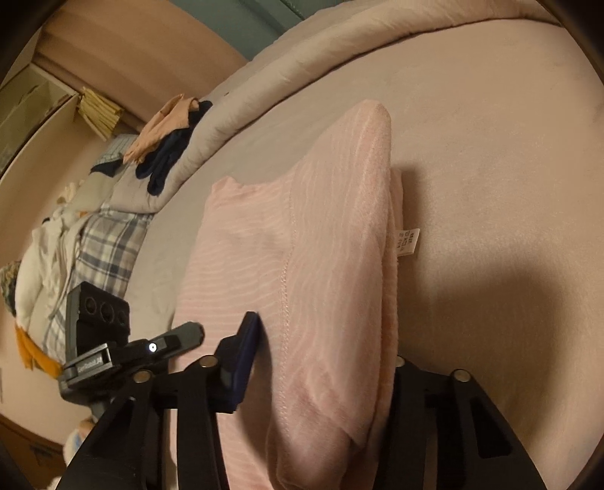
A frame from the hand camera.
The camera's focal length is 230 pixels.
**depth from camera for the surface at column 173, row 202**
0.486 metres

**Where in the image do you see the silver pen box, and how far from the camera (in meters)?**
silver pen box not visible

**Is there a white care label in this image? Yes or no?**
yes

